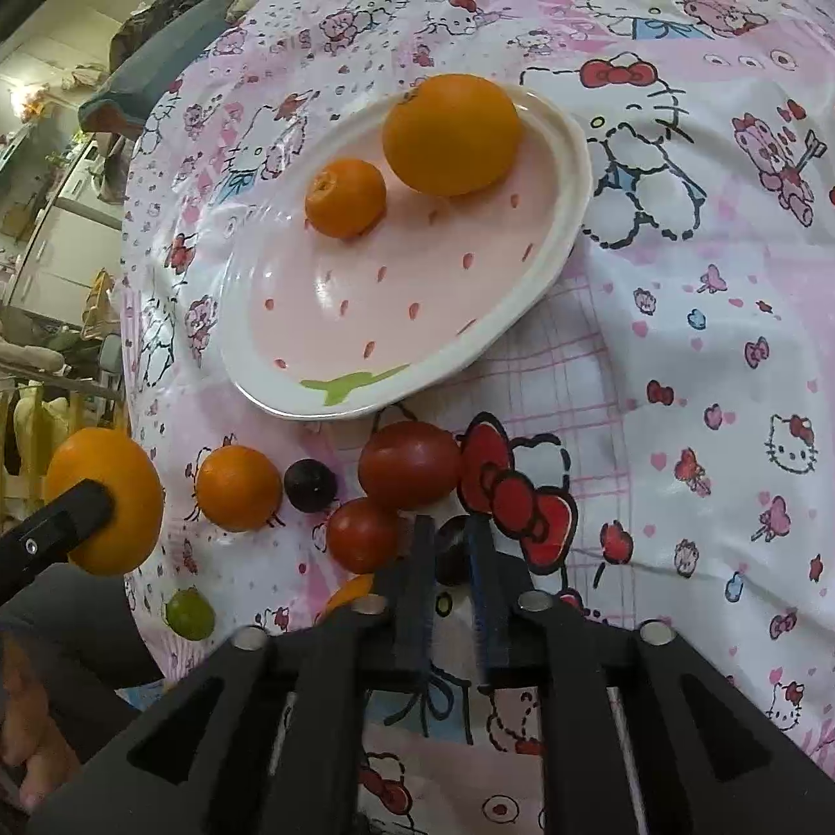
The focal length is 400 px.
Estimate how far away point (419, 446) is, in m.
0.134
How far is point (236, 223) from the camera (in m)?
0.227
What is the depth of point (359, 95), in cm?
19.8
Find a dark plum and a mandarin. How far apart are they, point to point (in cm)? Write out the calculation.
Dark plum: pixel (310, 485), depth ≈ 16.2 cm
Mandarin: pixel (239, 489), depth ≈ 16.0 cm
Offset in the image plane ≈ 3.5 cm
Depth offset = 16.2 - 16.0 = 0.2 cm
Straight-line distance = √(offset in the image plane² + depth offset²) = √(3.5² + 0.2²) = 3.5 cm
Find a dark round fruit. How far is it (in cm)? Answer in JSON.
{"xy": [453, 553], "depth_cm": 12.3}
